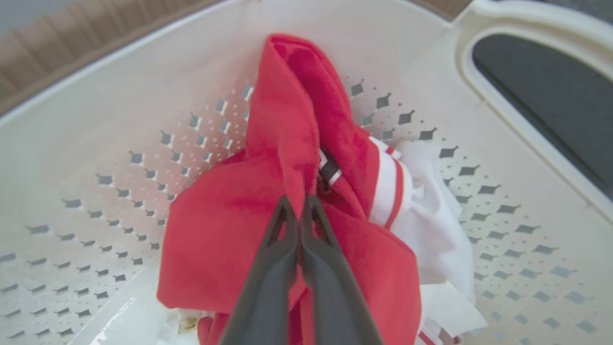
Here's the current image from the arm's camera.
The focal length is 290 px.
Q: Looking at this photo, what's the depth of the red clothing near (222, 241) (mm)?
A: About 115 millimetres
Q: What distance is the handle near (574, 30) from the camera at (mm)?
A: About 79 millimetres
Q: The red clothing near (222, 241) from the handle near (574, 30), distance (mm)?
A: About 137 millimetres
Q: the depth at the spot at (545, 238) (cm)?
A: About 12.1 centimetres
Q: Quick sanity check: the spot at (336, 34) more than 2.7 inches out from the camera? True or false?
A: True
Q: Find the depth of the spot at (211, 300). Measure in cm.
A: About 11.6 centimetres
